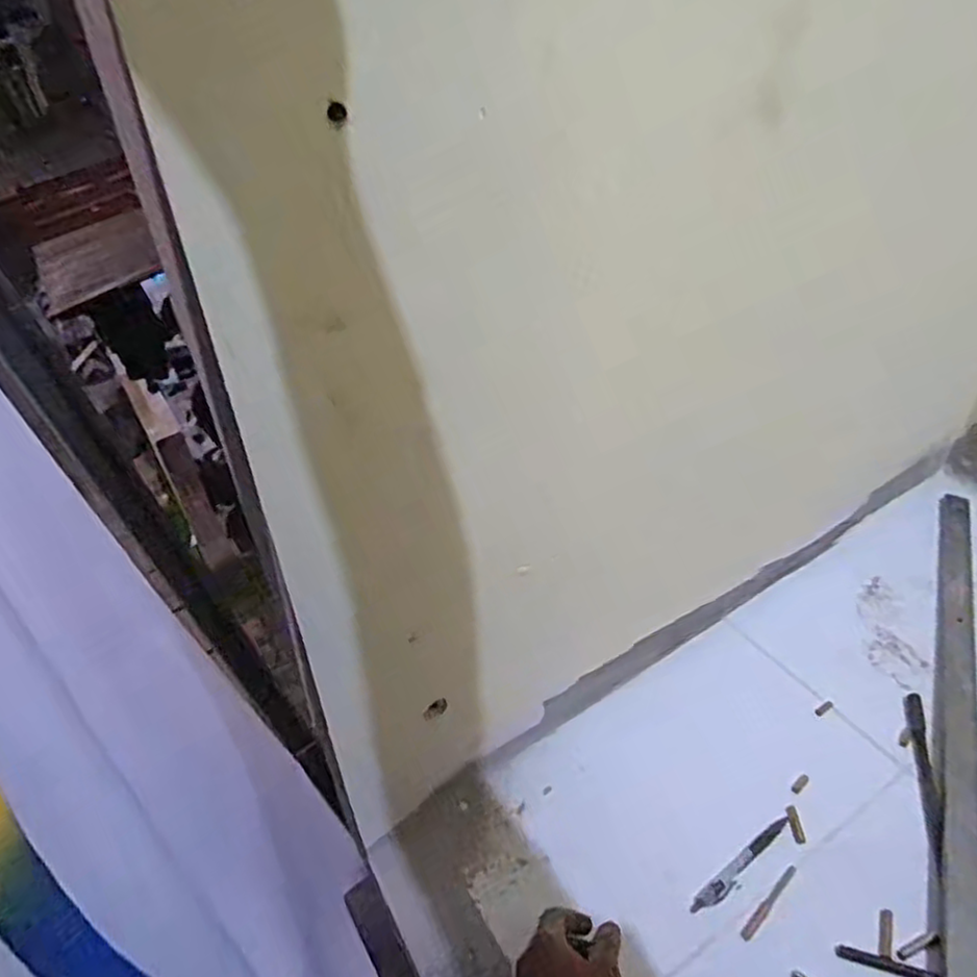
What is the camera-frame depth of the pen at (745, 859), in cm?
70.1
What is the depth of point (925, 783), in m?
0.751
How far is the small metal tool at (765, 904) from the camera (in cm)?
67.5
